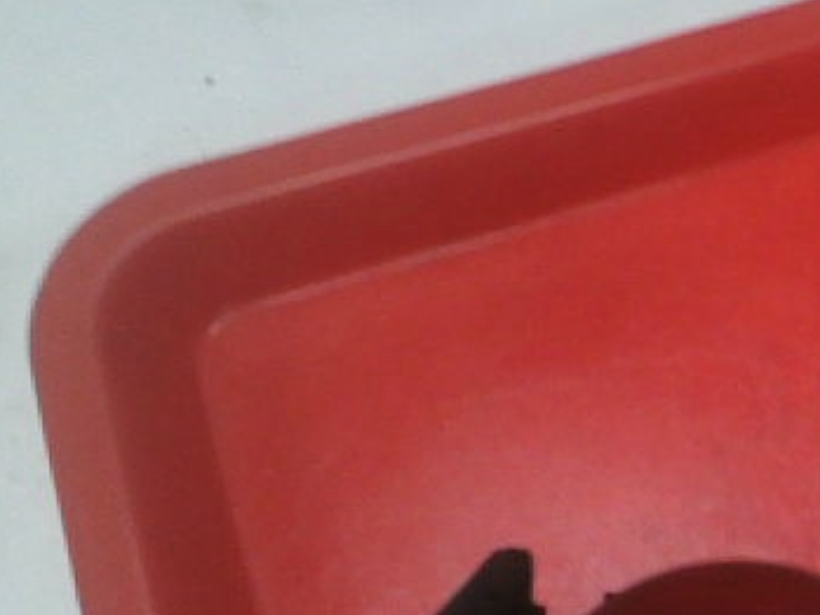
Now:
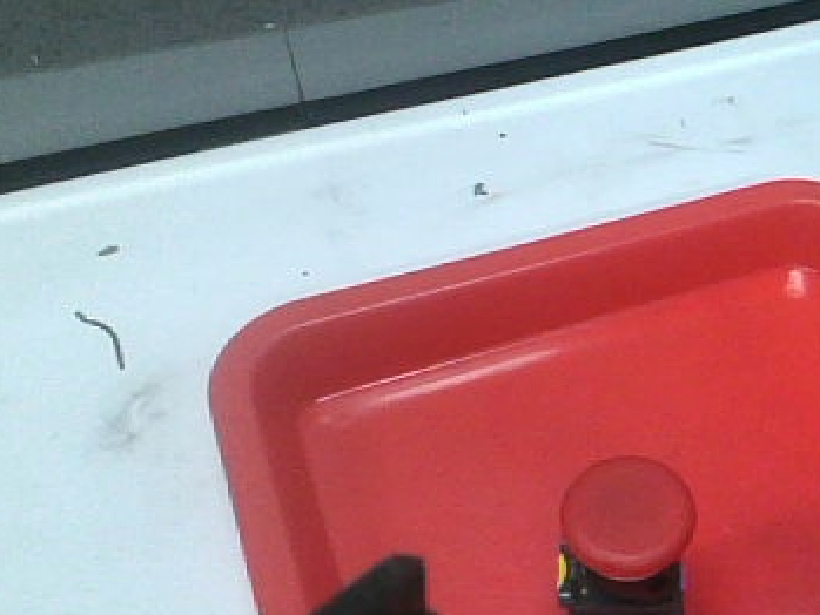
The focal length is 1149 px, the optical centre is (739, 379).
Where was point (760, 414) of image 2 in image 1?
out of view
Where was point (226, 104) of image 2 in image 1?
out of view
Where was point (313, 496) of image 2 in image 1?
[218, 493]
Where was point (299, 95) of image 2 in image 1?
out of view
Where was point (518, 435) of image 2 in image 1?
[539, 389]
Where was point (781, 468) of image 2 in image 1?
out of view
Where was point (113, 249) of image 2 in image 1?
out of view
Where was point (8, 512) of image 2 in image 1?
out of view
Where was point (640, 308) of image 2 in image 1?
[737, 164]
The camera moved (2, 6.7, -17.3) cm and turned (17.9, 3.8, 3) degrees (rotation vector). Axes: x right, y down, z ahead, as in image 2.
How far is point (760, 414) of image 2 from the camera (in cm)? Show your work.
Same point in image 1: out of view, so can't triangulate
Estimated depth: about 44.0 cm
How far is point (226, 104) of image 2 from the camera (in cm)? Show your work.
Same point in image 1: out of view, so can't triangulate
Estimated depth: about 49.9 cm
